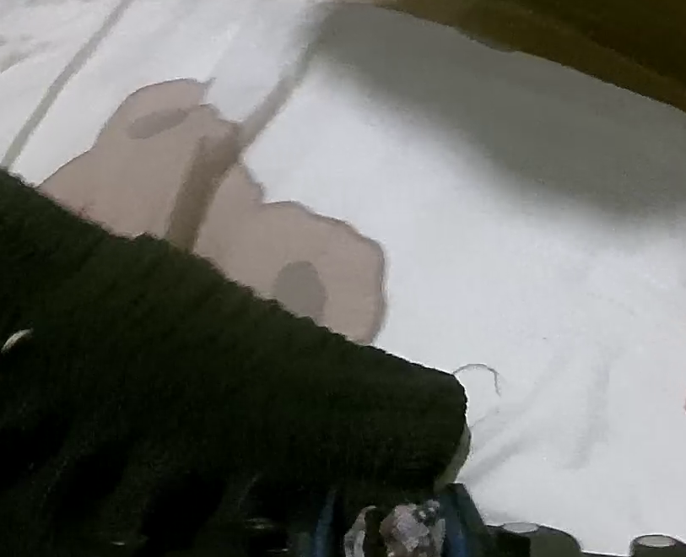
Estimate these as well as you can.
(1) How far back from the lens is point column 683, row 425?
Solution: 15 centimetres.
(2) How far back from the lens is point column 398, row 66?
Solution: 28 centimetres.
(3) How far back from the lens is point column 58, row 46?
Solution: 36 centimetres.
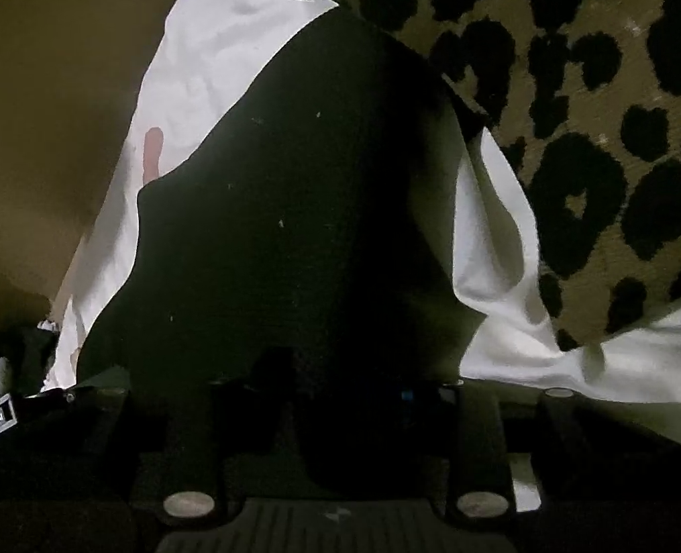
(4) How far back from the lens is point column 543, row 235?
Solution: 11 centimetres.
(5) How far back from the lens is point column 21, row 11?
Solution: 30 centimetres.
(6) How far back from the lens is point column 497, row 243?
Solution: 13 centimetres.
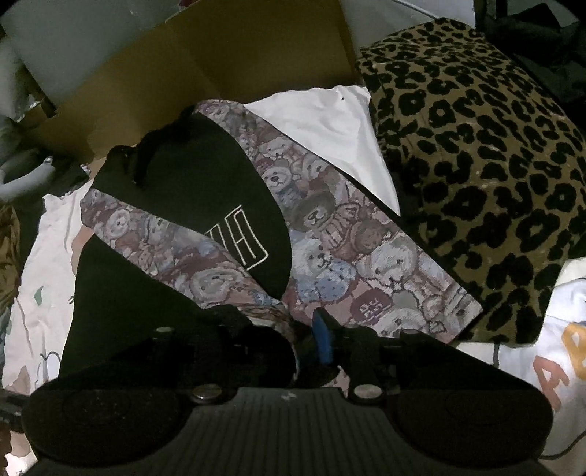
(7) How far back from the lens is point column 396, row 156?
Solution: 17 centimetres.
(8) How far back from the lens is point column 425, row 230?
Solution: 17 centimetres.
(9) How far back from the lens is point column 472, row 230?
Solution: 14 centimetres.
